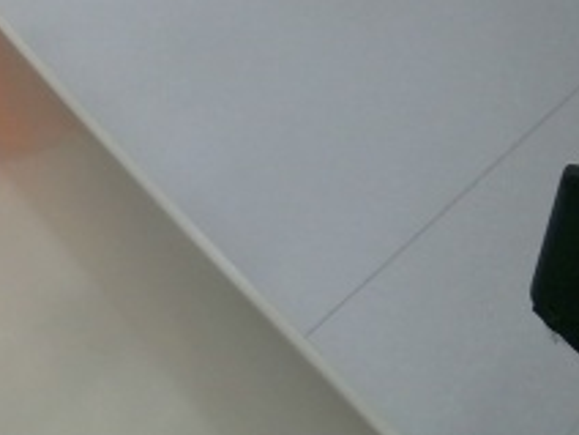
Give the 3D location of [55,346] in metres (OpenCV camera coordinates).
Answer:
(-0.084, 0.046, 0.202)

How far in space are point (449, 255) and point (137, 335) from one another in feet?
0.455

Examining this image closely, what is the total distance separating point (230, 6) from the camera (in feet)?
1.057

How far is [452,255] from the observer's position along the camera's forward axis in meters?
0.269

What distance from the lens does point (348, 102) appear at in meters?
0.304

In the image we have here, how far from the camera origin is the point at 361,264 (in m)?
0.255

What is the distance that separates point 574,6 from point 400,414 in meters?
0.291

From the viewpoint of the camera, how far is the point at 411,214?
276mm

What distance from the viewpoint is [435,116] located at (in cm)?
31.3

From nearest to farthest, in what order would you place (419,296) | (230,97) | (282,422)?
(282,422), (419,296), (230,97)

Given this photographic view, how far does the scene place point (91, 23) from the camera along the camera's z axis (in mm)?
292

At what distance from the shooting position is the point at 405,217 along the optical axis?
27.4cm

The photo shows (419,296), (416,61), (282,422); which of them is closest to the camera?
(282,422)

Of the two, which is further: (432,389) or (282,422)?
(432,389)

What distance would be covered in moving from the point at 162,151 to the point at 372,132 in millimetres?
103

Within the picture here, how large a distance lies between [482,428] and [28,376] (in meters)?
0.167

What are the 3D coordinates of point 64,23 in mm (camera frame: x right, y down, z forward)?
(-113, -98, 288)

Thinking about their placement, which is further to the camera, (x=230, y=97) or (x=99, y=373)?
(x=230, y=97)

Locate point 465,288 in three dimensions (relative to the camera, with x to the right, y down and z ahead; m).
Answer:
(0.073, 0.030, 0.262)

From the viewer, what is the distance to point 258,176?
0.266 metres

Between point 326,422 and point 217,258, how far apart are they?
45mm

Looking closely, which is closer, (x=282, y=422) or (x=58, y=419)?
(x=282, y=422)

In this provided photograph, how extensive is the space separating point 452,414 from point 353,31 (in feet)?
0.671
